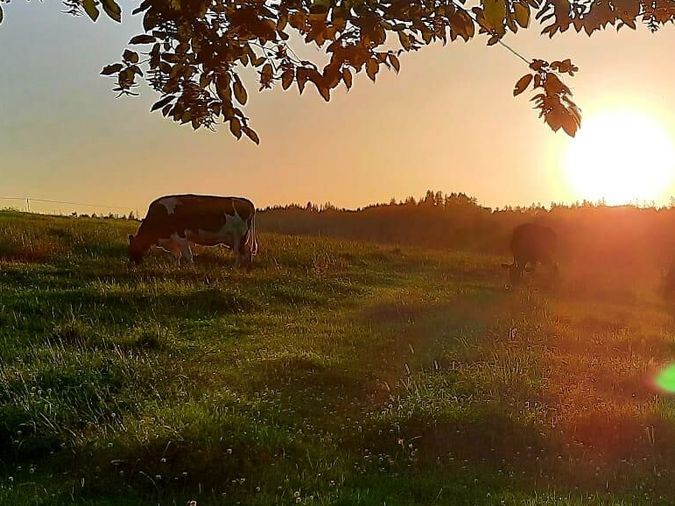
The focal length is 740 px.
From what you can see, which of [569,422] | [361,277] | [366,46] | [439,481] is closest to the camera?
[366,46]

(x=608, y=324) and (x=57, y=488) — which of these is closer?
(x=57, y=488)

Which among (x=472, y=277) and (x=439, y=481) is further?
(x=472, y=277)

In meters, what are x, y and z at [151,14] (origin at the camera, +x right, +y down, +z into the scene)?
(-1.37, -1.76, 5.43)

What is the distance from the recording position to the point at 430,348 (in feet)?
40.5

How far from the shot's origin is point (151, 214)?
895 inches

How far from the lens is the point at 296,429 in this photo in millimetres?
8065

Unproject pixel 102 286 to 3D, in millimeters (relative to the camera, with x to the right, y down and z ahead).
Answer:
(-5417, 781, 16713)

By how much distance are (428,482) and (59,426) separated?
155 inches

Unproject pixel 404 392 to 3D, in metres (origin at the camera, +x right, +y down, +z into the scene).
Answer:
(0.87, 1.83, 9.62)

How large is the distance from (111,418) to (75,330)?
5.08m

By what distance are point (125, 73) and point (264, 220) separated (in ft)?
121

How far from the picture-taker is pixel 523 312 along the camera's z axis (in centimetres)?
1687

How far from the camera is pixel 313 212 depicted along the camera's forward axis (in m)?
43.0

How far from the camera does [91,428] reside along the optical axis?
7736 mm

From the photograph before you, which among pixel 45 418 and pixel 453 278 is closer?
pixel 45 418

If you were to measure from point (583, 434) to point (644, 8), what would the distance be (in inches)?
193

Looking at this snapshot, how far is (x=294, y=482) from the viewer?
21.8 ft

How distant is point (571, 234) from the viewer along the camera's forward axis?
34506 mm

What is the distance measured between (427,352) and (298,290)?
7207mm

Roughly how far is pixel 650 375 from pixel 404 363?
3.72 meters

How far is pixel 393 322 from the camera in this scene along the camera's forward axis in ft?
49.2

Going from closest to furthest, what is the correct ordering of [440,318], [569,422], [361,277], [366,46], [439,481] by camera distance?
1. [366,46]
2. [439,481]
3. [569,422]
4. [440,318]
5. [361,277]
